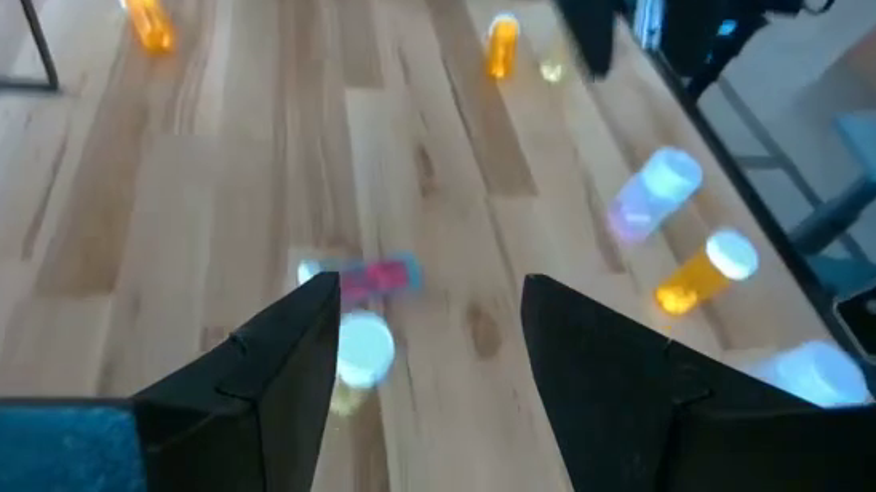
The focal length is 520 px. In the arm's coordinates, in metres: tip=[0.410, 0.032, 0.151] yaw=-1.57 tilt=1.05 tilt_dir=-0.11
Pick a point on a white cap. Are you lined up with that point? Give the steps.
White cap: pixel (366, 339)
Going straight down, the gripper lands at: (348, 481)
Gap right in the image ≈ -0.002 m
Gap up in the image ≈ 0.040 m
Image right, in the arm's axes = (cos(yaw), sin(yaw)) = (cos(-1.57), sin(-1.57)) = (0.001, -1.000)
Image up, in the arm's axes = (-sin(yaw), cos(yaw)) = (1.000, 0.001)
Move = gap right × image right + gap up × image up = -0.002 × (0.001, -1.000) + 0.040 × (1.000, 0.001) = (0.040, 0.002) m
New position = tip + move = (0.410, 0.032) + (0.040, 0.002) = (0.450, 0.034) m
Distance to move = √(0.040² + 0.002²) = 0.040 m
Lined up (within 0.02 m)? 0.040 ≥ 0.02, so no
